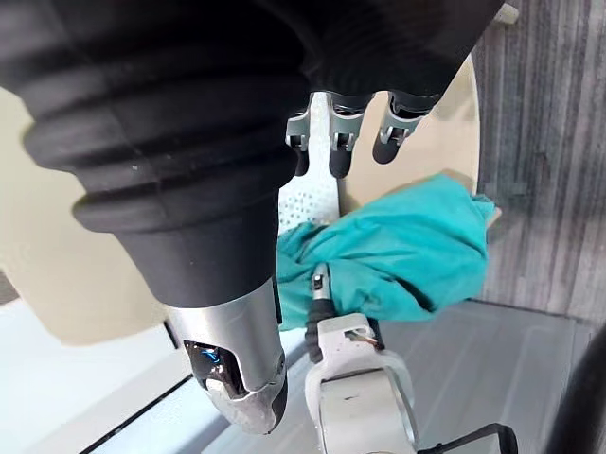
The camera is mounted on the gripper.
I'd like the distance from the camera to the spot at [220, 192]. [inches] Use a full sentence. The spot at [220, 192] sits 2.0 in from the camera.
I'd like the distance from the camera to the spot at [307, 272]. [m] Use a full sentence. The distance between the lens and the spot at [307, 272] is 0.264 m.
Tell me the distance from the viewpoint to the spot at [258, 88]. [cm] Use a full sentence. Seen from the camera, the spot at [258, 88] lies at a depth of 4.7 cm.
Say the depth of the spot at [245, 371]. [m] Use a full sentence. From where the picture was taken, the spot at [245, 371] is about 0.074 m away.
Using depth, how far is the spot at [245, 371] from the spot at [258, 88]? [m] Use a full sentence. The 3D distance between the spot at [245, 371] and the spot at [258, 88] comes to 0.066 m.
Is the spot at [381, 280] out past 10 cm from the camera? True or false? true
